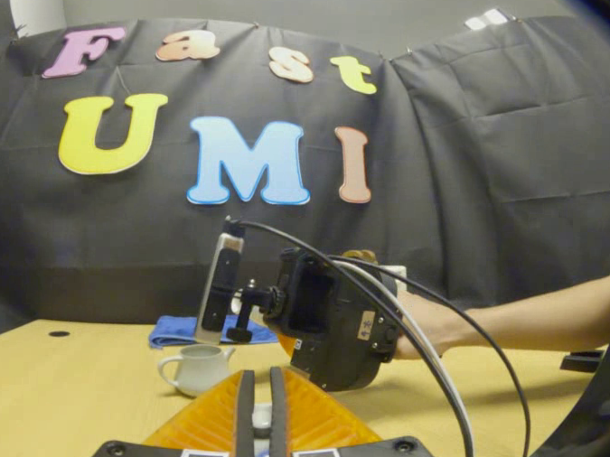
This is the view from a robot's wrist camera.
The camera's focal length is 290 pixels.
What's the camera's distance to point (111, 367)?
A. 5.1 cm
B. 19.1 cm
C. 9.9 cm
D. 37.0 cm

D

Checking: how far is point (111, 367) from point (269, 98)?
A. 400.0 cm
B. 101.4 cm
C. 201.3 cm

B

What's the straight distance from point (454, 292) over to point (118, 317)?
A. 110.1 cm
B. 218.7 cm
C. 55.4 cm
D. 434.4 cm

A

